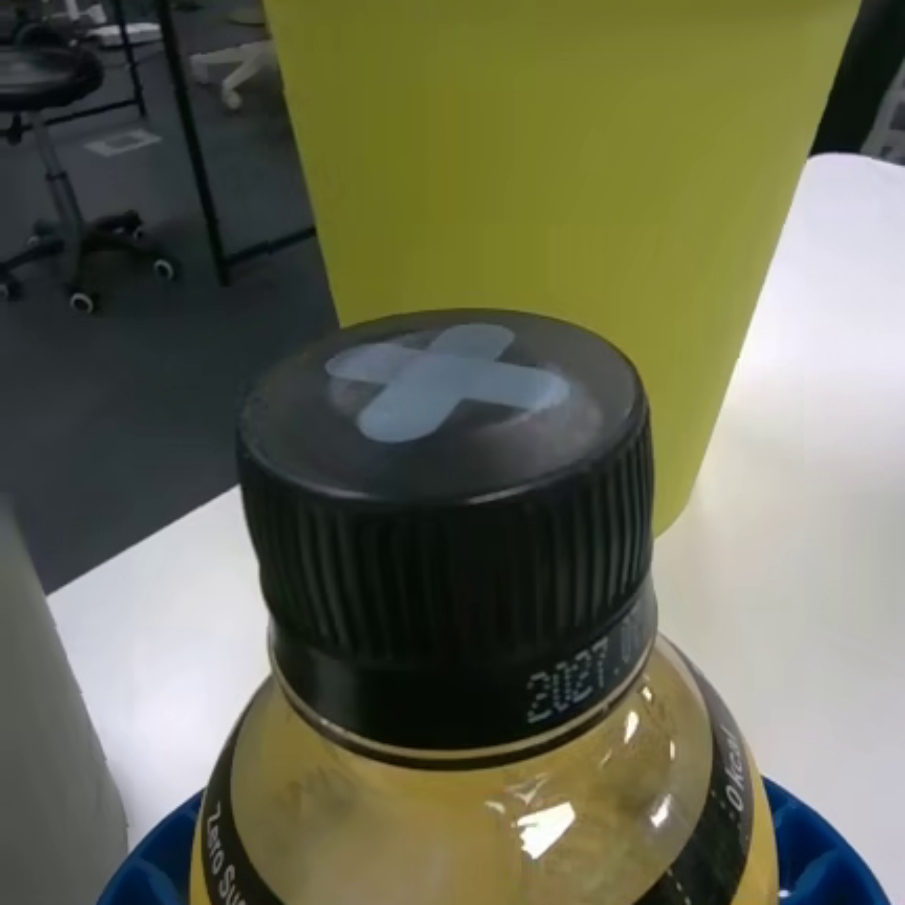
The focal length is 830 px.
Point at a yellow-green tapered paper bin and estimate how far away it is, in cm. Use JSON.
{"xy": [554, 139], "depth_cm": 21.9}
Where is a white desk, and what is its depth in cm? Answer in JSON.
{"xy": [883, 453], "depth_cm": 41.6}
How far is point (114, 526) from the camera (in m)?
1.390
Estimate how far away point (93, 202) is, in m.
2.371
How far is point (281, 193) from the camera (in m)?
2.332
